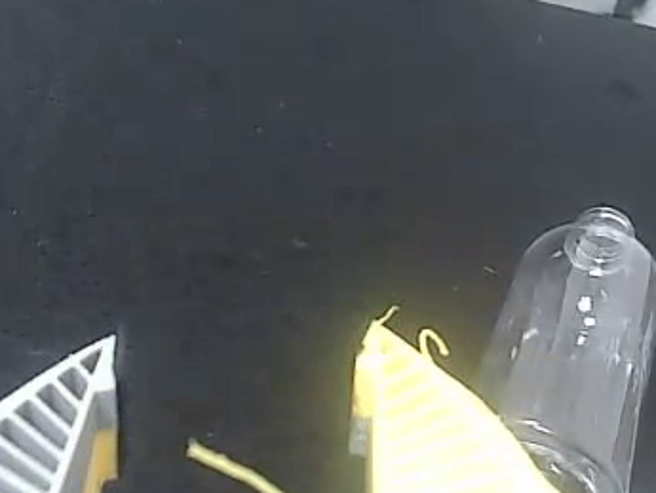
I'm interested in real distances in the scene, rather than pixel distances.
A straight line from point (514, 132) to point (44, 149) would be 0.187 m long.
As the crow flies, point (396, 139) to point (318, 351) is 0.112 m.
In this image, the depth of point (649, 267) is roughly 0.264 m.
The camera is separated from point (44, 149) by 0.285 m.
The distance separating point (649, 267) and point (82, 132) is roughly 0.186 m.
